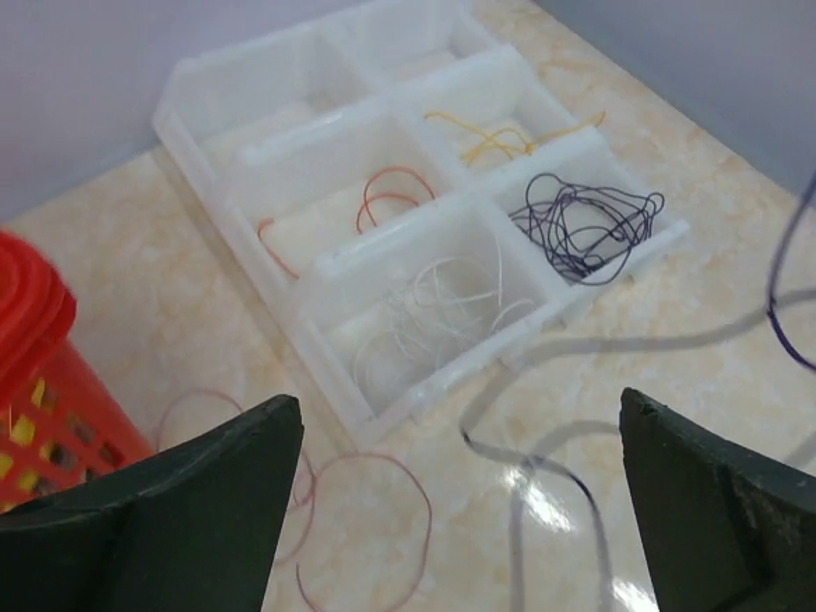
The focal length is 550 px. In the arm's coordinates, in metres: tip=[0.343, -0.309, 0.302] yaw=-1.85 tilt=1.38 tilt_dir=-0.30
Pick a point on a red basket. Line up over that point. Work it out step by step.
Red basket: at (66, 433)
Where the gripper would land: (417, 548)
Error right in the picture: about -0.175 m
Error up in the picture: about 0.027 m
Picture right, in the arm's axes = (cos(yaw), sin(yaw)) = (cos(-1.85), sin(-1.85)) = (-0.276, -0.961)
Picture up, in the arm's axes = (-sin(yaw), cos(yaw)) = (0.961, -0.276)
Move = error right * picture right + error up * picture up = -0.175 * (-0.276, -0.961) + 0.027 * (0.961, -0.276) = (0.074, 0.161) m
Target = tip + move = (0.343, -0.309) + (0.074, 0.161) = (0.417, -0.148) m
Length of the move = sqrt(0.074^2 + 0.161^2) = 0.177 m
Lined up to begin with (within 0.02 m)? 0.177 >= 0.02, so no
